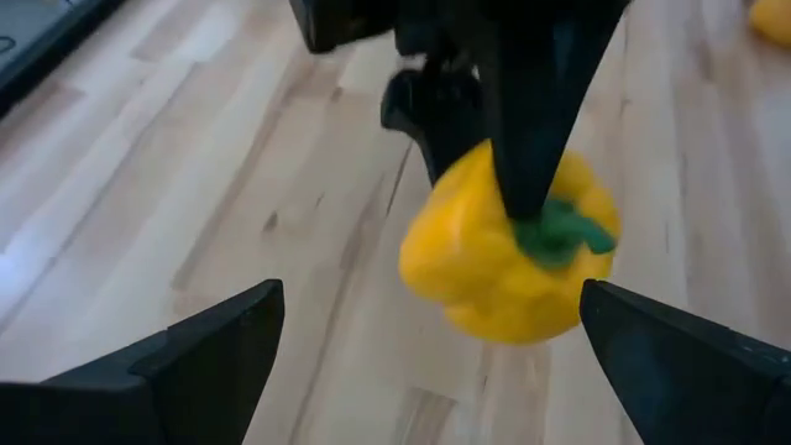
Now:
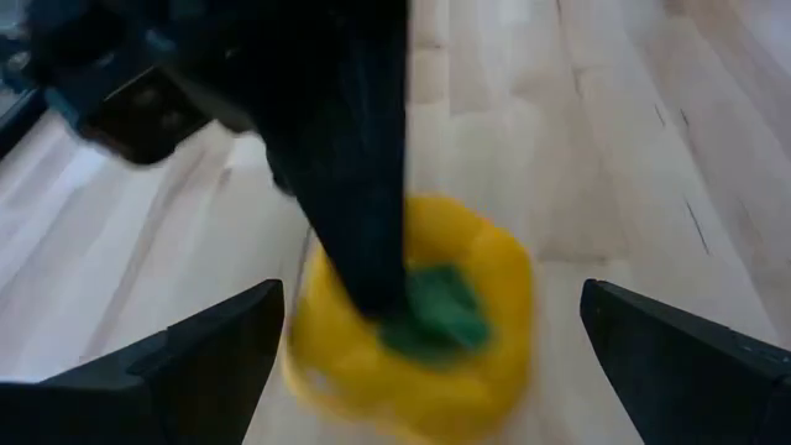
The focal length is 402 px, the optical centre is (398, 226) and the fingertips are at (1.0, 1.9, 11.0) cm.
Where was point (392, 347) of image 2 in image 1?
[522, 248]
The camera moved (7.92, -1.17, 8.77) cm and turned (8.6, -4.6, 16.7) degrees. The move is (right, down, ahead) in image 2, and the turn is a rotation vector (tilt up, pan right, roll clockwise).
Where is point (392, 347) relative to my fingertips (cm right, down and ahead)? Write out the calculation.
Match in image 1: (522, 248)
Lens distortion: small
Corrected for the turn = (522, 248) rotated by (-8.6, 4.6, -16.7) degrees = (570, 267)
Shift in x = 570 - 392 = 178 px
Pixels from centre = 570 - 398 = 172 px
Depth = (focal length · move right - pixels from centre · move ahead) / shift = (402 · 7.92 - 172 · 8.77) / 178 = (3183.84 - 1508.44) / 178 = 1675.4 / 178 = 9.4 cm
Right of the camera = (x - centre x) · depth / focal length = (392 - 398) · 9.4 / 402 = -0.1 cm
Down from the camera = (y - centre y) · depth / focal length = (347 - 226) · 9.4 / 402 = 2.8 cm
Offset = (right, down, depth) - fingertips = (-0.1, 2.8, 9.4) - (1.0, 1.9, 11.0) = (-1.1, 0.9, -1.6) cm
Between the fingers? yes
